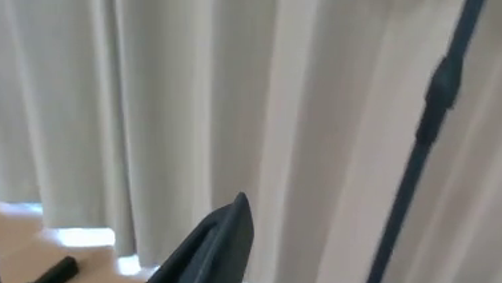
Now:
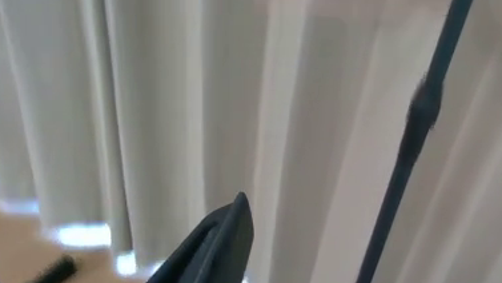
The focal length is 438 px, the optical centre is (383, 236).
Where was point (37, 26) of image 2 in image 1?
[44, 20]
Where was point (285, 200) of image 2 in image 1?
[292, 197]
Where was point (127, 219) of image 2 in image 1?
[131, 220]
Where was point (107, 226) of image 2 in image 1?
[110, 227]
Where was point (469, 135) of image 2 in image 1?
[480, 127]
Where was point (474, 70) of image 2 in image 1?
[485, 60]
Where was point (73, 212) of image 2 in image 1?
[76, 213]
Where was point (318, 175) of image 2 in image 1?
[326, 170]
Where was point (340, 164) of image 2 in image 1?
[348, 159]
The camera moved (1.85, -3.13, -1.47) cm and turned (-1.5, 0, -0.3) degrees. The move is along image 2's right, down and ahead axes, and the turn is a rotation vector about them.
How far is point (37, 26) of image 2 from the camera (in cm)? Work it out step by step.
In image 1: (44, 20)
Lens distortion: too large to triangulate
Depth ≈ 75.5 cm
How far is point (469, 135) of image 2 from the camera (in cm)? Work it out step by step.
In image 1: (480, 127)
Lens distortion: small
Corrected for the turn = (480, 127) rotated by (1.5, 0, 0.3) degrees = (481, 115)
Disparity in y = 115 - 135 = -20 px
Pixels from centre = 115 - 236 = -121 px
Depth = (focal length × move down - pixels from centre × move ahead) / disparity = (438 × (-3.13) - (-121) × (-1.47)) / (-20) = (-1370.94 - 177.87) / (-20) = -1548.81 / (-20) = 77.4 cm
